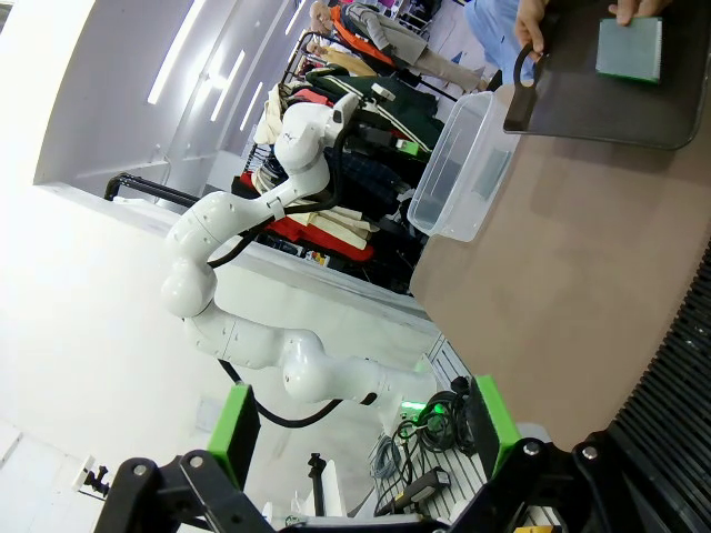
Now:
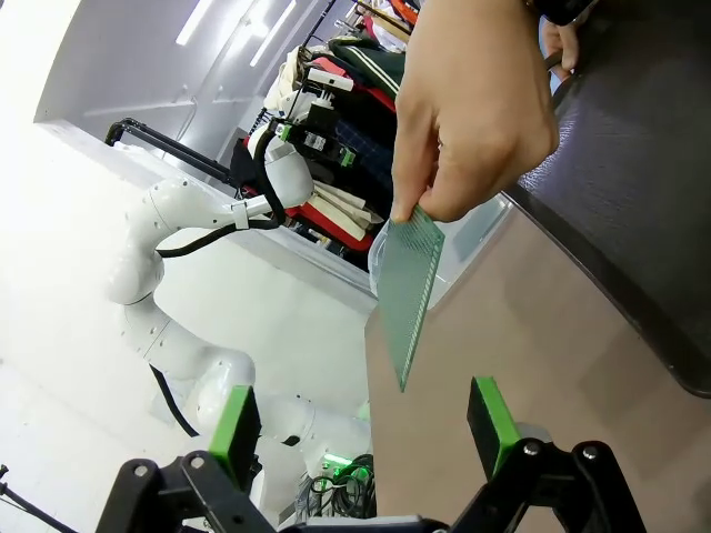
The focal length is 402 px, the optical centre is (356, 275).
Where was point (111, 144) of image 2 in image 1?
[110, 199]
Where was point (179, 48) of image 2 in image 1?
[150, 107]
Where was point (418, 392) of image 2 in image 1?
[484, 295]
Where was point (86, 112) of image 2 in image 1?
[78, 174]
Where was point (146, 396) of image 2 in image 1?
[178, 443]
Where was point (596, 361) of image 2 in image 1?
[607, 201]
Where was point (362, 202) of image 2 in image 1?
[359, 214]
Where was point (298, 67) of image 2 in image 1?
[281, 102]
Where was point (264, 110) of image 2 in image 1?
[255, 146]
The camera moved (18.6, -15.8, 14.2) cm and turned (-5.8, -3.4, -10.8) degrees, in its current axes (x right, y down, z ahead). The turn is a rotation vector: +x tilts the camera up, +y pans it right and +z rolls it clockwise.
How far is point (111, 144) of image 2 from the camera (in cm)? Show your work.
Same point in image 1: (110, 199)
Lens distortion: too large to triangulate
Depth by eye: about 184.7 cm
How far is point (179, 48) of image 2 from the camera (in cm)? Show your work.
Same point in image 1: (150, 107)
Lens distortion: too large to triangulate
Depth by eye: about 264.3 cm
